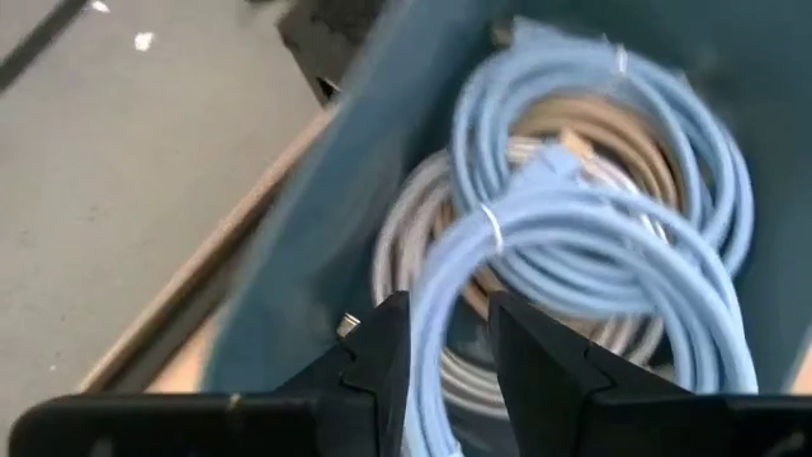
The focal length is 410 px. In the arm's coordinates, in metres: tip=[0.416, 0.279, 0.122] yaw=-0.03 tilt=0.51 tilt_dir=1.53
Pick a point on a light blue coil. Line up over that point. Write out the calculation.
Light blue coil: at (426, 333)
Going straight down, the gripper lands at: (438, 303)
Error right in the picture ≈ -0.004 m
Error up in the picture ≈ -0.010 m
Picture right, in the arm's axes = (cos(yaw), sin(yaw)) = (cos(-0.03), sin(-0.03)) = (1.000, -0.030)
Picture up, in the arm's axes = (-sin(yaw), cos(yaw)) = (0.030, 1.000)
Move = error right · picture right + error up · picture up = -0.004 · (1.000, -0.030) + (-0.010) · (0.030, 1.000) = (-0.004, -0.010) m
Target = tip + move = (0.416, 0.279) + (-0.004, -0.010) = (0.412, 0.269) m
Length of the move = √((-0.004)² + (-0.010)²) = 0.011 m
Lined up before moving (within 0.02 m)? 0.011 < 0.02, so yes
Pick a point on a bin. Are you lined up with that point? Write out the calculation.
Bin: at (319, 216)
Going straight down, the gripper lands at: (438, 303)
Error right in the picture ≈ -0.039 m
Error up in the picture ≈ 0.028 m
Picture right, in the arm's axes = (cos(yaw), sin(yaw)) = (cos(-0.03), sin(-0.03)) = (1.000, -0.030)
Picture up, in the arm's axes = (-sin(yaw), cos(yaw)) = (0.030, 1.000)
Move = error right · picture right + error up · picture up = -0.039 · (1.000, -0.030) + 0.028 · (0.030, 1.000) = (-0.038, 0.029) m
Target = tip + move = (0.416, 0.279) + (-0.038, 0.029) = (0.378, 0.308) m
Length of the move = √((-0.038)² + 0.029²) = 0.048 m
Lined up (within 0.02 m)? 0.048 ≥ 0.02, so no
